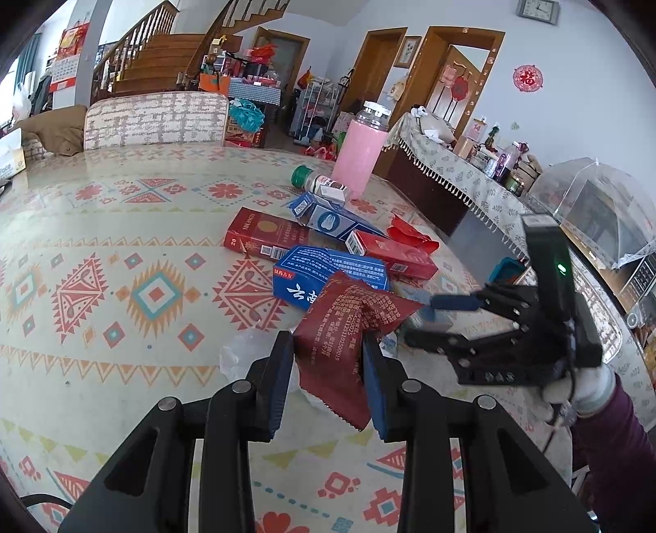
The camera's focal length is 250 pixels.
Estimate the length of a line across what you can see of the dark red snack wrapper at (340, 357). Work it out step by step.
True span: about 6.5 cm
Endpoints: (321, 400), (372, 287)
Span in the image = sqrt((372 - 321)^2 + (400 - 287)^2) = 124 px
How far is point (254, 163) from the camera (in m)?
0.470
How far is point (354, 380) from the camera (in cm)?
10.7
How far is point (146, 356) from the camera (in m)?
0.150
